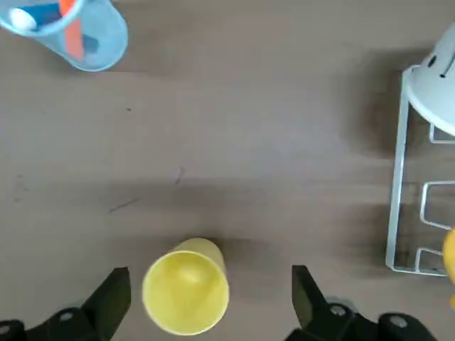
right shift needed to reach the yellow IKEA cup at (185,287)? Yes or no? No
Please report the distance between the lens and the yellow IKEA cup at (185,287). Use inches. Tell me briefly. 11.8 inches from the camera.
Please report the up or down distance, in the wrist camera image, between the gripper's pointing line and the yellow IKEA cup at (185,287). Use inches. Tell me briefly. It's 3.4 inches down.
